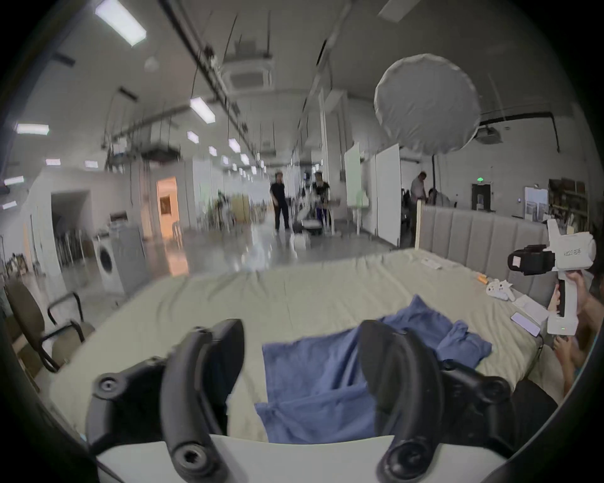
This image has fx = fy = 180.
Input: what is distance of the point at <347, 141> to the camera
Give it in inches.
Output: 218.0
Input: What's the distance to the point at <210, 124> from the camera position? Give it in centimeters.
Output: 560.9
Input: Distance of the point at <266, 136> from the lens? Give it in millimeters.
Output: 7171
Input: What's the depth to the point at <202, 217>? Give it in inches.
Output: 246.2
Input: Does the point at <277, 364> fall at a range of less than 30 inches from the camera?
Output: yes
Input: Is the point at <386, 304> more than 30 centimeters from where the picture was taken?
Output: yes
